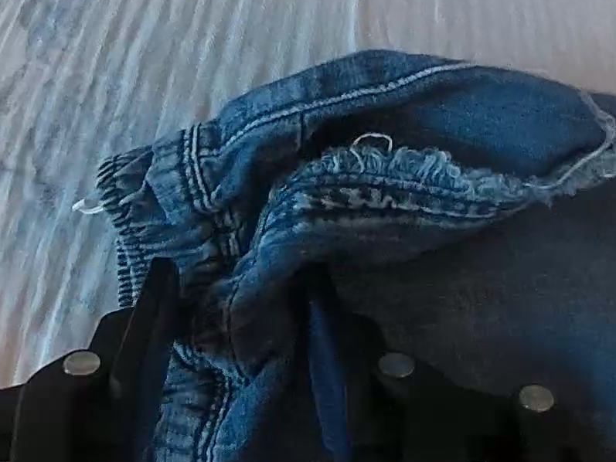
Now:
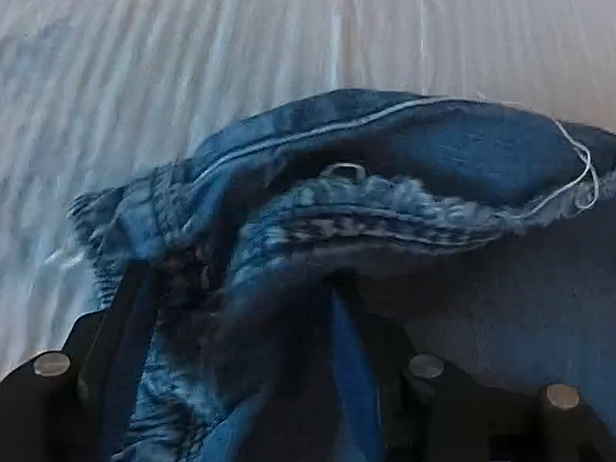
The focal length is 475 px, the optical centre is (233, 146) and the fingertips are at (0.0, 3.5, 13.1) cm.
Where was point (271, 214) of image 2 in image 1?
[299, 179]
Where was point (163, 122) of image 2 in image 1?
[188, 76]
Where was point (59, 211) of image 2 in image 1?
[84, 160]
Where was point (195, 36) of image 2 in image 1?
[219, 0]
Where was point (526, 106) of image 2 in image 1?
[552, 75]
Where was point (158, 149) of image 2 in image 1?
[182, 102]
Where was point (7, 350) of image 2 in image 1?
[27, 298]
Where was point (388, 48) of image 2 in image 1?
[404, 16]
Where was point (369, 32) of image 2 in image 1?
[386, 1]
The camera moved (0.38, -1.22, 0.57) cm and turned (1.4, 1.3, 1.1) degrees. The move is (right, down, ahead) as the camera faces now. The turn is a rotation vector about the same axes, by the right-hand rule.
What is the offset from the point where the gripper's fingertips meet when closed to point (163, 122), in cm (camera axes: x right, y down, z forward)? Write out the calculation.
Same point in image 1: (188, 76)
Lens distortion: small
Corrected for the turn = (188, 76) rotated by (-1.4, -1.3, -1.1) degrees = (176, 89)
Parallax in y = 89 − 122 = -33 px
Pixels from centre = 89 − 146 = -57 px
Depth = (focal length × move down − pixels from centre × move ahead) ÷ parallax = (475 × (-1.22) − (-57) × 0.57) ÷ (-33) = (-579.5 − (-32.49)) ÷ (-33) = -547.01 ÷ (-33) = 16.6 cm
Right of the camera = (x − centre x) × depth ÷ focal length = (163 − 233) × 16.6 ÷ 475 = -2.4 cm
Down from the camera = (y − centre y) × depth ÷ focal length = (122 − 146) × 16.6 ÷ 475 = -0.8 cm
Offset = (right, down, depth) − fingertips = (-2.4, -0.8, 16.6) − (0.0, 3.5, 13.1) = (-2.4, -4.3, 3.5) cm
Between the fingers? no
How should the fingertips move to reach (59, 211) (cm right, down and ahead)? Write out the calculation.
Same point in image 1: (84, 160)
Lens distortion: small
Corrected for the turn = (84, 160) rotated by (-1.4, -1.3, -1.1) degrees = (72, 175)
Parallax in y = 175 − 211 = -36 px
Pixels from centre = 175 − 146 = 29 px
Depth = (focal length × move down − pixels from centre × move ahead) ÷ parallax = (475 × (-1.22) − 29 × 0.57) ÷ (-36) = (-579.5 − 16.53) ÷ (-36) = -596.03 ÷ (-36) = 16.6 cm
Right of the camera ≈ -6.4 cm
Down from the camera ≈ 2.4 cm
Offset = (right, down, depth) − fingertips = (-6.4, 2.4, 16.6) − (0.0, 3.5, 13.1) = (-6.4, -1.1, 3.5) cm
Between the fingers? no
